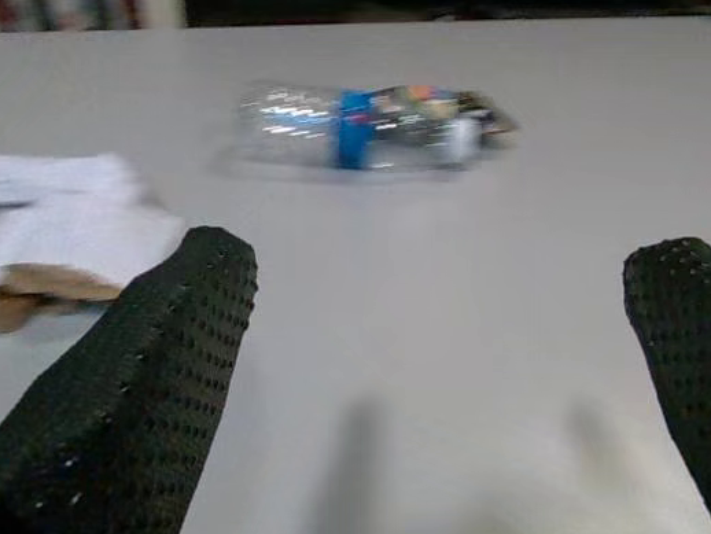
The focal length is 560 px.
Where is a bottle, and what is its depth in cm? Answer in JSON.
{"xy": [312, 126], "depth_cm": 34.1}
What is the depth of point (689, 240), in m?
0.091
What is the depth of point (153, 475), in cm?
6.4
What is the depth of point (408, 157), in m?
0.370
